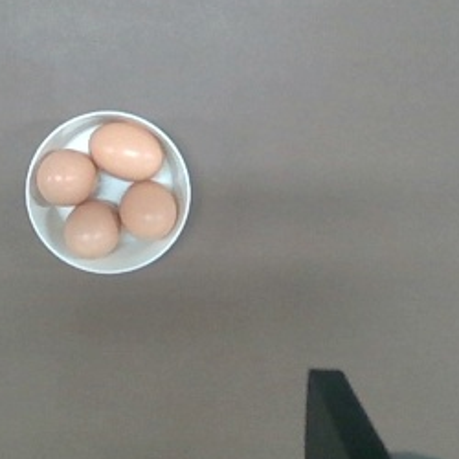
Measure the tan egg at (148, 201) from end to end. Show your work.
Actual size ≈ 4.3 cm
Edge pixels: (148, 180), (148, 239)
Apparent size = 239 - 180 = 59 px
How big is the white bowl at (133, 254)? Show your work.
Actual size ≈ 12.1 cm
Edge pixels: (26, 191), (190, 191)
Apparent size = 190 - 26 = 164 px
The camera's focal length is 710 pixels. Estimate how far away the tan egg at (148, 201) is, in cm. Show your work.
Distance = focal length · actual size / apparent size = 710 · 4.3 / 59 = 51.7 cm
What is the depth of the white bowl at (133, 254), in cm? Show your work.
Distance = focal length · actual size / apparent size = 710 · 12.1 / 164 = 52.4 cm
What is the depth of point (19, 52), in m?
0.553
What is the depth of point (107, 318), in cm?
57.1
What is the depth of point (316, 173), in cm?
55.9
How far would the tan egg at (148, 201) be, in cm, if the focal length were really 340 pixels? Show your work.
Distance = focal length · actual size / apparent size = 340 · 4.3 / 59 = 24.8 cm
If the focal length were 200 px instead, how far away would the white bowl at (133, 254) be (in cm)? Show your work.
Distance = focal length · actual size / apparent size = 200 · 12.1 / 164 = 14.8 cm
